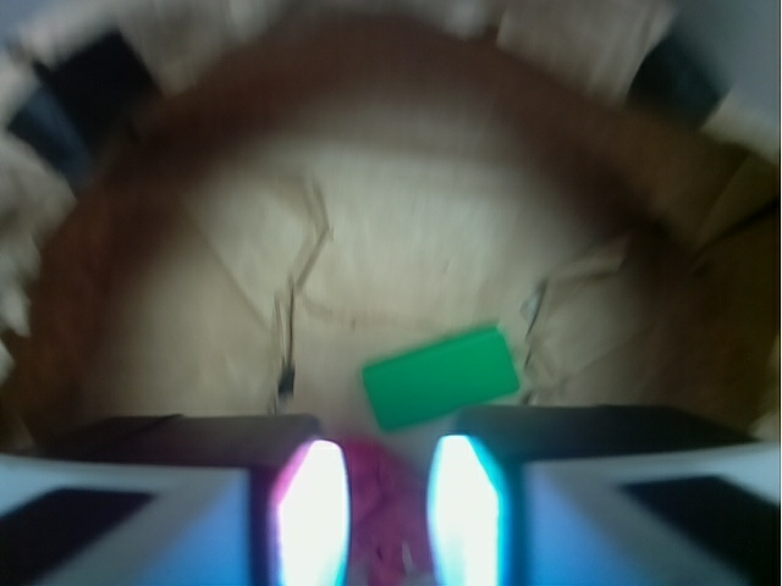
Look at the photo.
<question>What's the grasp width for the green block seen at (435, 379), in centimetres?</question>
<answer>approx. 2.9 cm</answer>
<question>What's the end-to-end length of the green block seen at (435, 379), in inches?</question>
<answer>approx. 2.4 in</answer>
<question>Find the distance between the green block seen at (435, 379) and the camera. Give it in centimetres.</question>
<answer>approx. 16.6 cm</answer>
